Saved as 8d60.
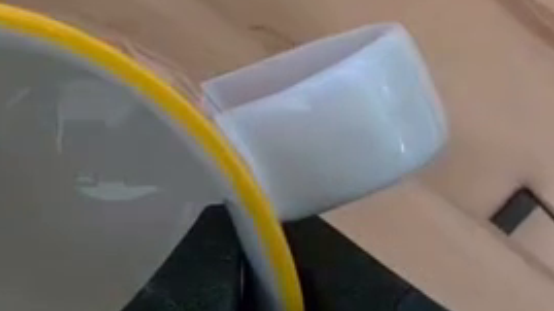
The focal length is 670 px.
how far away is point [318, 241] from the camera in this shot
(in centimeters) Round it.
9 cm.
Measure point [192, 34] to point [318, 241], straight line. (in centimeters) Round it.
10 cm.
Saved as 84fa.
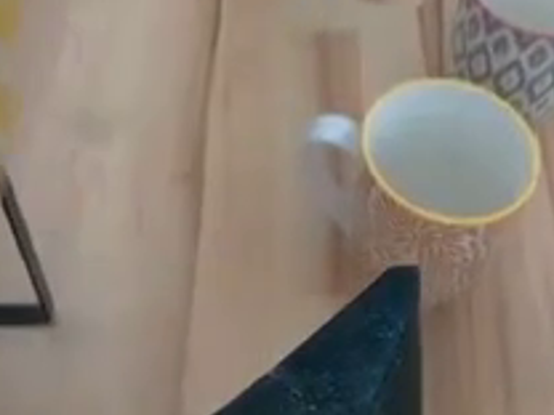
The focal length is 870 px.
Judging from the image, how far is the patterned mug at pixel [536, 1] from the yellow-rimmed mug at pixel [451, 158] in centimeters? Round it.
13 cm.
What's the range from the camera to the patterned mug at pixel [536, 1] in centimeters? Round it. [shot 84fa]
49 cm.
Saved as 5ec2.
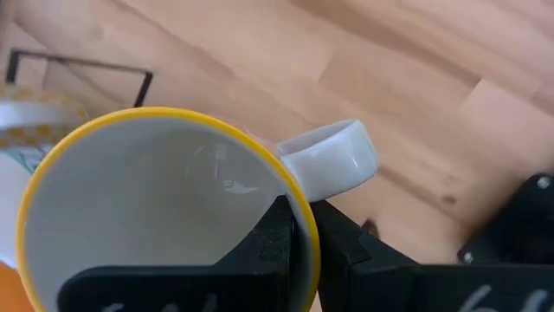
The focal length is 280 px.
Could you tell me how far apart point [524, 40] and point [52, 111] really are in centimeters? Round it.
45 cm.
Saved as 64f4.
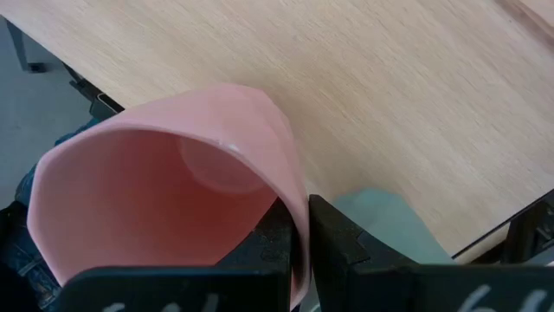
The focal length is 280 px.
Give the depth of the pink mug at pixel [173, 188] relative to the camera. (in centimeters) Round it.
15 cm.
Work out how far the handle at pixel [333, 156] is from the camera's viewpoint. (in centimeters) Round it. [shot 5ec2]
9 cm.
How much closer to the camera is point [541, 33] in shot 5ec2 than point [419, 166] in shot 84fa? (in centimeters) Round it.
14 cm.
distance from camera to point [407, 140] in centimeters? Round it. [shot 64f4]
18 cm.
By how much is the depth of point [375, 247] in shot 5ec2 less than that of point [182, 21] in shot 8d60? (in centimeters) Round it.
11 cm.
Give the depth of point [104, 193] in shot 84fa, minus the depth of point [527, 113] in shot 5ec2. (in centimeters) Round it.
21 cm.
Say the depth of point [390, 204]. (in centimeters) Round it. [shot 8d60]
18 cm.
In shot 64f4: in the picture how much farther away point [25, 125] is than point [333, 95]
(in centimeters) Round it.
103 cm.
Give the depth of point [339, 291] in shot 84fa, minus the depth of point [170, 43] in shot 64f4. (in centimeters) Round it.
29 cm.
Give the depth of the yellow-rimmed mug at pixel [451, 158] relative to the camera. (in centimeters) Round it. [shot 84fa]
42 cm.
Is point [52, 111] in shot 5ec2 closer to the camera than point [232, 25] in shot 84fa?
Yep.
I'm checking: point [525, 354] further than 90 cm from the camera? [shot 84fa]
Nope.
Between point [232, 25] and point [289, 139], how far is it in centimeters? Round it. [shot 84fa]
10 cm.
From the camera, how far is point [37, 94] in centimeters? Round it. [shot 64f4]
115 cm.
